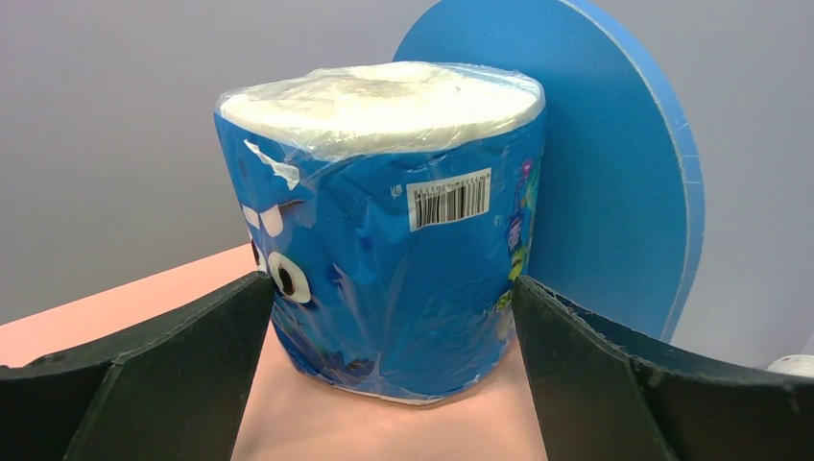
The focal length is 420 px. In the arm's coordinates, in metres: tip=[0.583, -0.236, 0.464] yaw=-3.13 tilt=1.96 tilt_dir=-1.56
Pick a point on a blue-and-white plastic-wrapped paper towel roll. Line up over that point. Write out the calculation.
Blue-and-white plastic-wrapped paper towel roll: at (382, 154)
Spot straight below the gripper: (390, 282)
Error right in the image ≈ 0.001 m
Error up in the image ≈ -0.029 m (as if seen from straight overhead; perspective puts the point's pixel above the landing spot)
Image right, in the arm's axes = (cos(yaw), sin(yaw)) = (cos(-3.13), sin(-3.13)) = (-1.000, -0.012)
Image up, in the arm's axes = (-sin(yaw), cos(yaw)) = (0.012, -1.000)
Move = error right × image right + error up × image up = 0.001 × (-1.000, -0.012) + (-0.029) × (0.012, -1.000) = (-0.001, 0.029) m
New position = tip + move = (0.583, -0.236) + (-0.001, 0.029) = (0.582, -0.207) m
Distance to move = √((-0.001)² + 0.029²) = 0.029 m
Already lined up (within 0.02 m)? 0.029 ≥ 0.02, so no
